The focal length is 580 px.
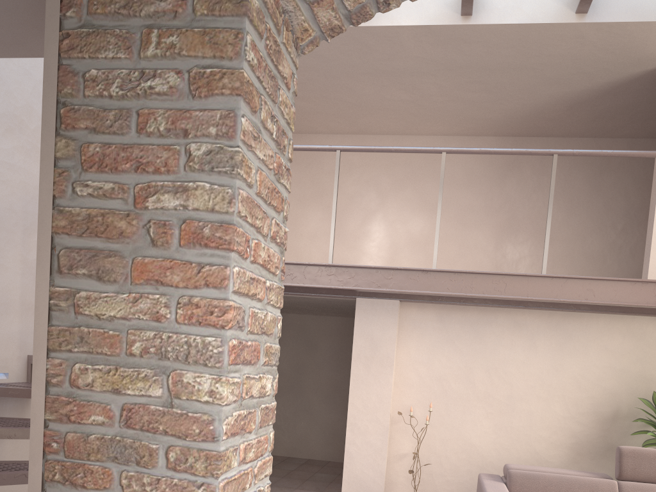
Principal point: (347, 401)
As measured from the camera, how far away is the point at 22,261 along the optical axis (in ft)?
12.5

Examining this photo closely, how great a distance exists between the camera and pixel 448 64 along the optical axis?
5.42m

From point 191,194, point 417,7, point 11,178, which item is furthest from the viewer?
point 417,7

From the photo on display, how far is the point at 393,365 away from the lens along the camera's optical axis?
5.38 metres

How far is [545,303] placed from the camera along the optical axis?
5.28m

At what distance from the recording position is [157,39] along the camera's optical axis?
3.94ft

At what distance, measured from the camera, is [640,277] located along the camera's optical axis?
6.84 meters

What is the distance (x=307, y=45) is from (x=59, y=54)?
0.61m

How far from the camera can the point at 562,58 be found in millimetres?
5175

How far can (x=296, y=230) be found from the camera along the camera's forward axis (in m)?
7.48

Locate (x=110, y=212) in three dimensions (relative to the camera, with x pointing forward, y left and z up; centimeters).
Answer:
(124, 51, 40)

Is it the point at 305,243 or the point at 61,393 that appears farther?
the point at 305,243

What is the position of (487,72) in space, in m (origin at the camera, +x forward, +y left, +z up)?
(5.52, -1.33, 3.12)

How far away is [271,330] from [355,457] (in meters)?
4.05

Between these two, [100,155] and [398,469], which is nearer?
[100,155]

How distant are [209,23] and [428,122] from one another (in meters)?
6.22

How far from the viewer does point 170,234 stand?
122 centimetres

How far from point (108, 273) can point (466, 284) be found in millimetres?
3829

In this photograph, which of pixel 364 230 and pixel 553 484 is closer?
pixel 553 484

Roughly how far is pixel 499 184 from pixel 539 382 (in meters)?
2.98

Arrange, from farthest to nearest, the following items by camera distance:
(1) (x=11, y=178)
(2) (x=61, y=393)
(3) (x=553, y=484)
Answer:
(3) (x=553, y=484)
(1) (x=11, y=178)
(2) (x=61, y=393)

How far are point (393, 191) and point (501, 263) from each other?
1610mm

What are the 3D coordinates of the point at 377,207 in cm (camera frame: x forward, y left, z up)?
(729, -37, 243)
